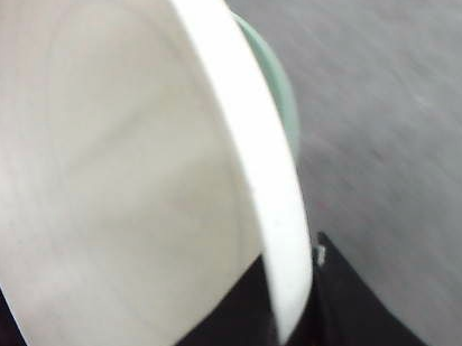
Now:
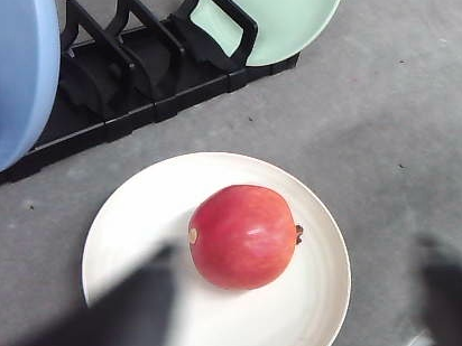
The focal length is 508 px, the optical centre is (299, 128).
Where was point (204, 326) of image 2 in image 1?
out of view
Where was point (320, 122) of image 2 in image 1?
hidden
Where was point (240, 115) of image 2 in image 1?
hidden
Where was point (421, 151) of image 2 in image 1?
[419, 307]
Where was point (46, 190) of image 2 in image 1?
out of view
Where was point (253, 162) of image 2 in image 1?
out of view
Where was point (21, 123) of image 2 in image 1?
out of view
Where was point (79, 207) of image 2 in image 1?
out of view
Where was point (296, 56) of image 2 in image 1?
hidden
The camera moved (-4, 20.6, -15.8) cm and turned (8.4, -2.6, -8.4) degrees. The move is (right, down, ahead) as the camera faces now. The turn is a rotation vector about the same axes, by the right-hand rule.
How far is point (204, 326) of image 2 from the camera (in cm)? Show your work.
Match in image 1: out of view, so can't triangulate
Estimated depth ≈ 37.0 cm
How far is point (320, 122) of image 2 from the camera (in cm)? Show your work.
Match in image 1: hidden, so can't triangulate
Estimated depth ≈ 55.5 cm
